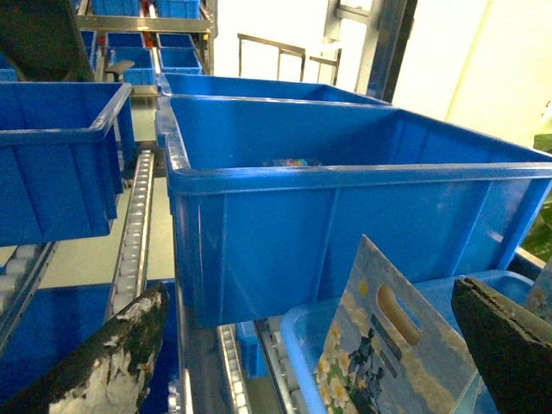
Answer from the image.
The flower-printed bag at (384, 362): nearer than 40 cm to the end effector's fingertips?
Answer: yes
